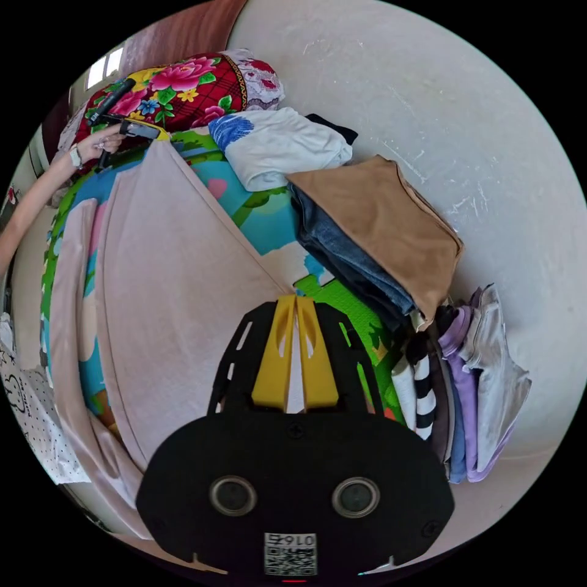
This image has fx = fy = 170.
range to the spot at pixel 387,364 - 24.0 centimeters
the spot at pixel 236,178 camera depth - 27.8 centimeters
straight-line distance the spot at pixel 411,243 to the spot at pixel 411,324 - 11.9 centimeters
measured depth of the spot at pixel 411,243 - 21.5 centimeters
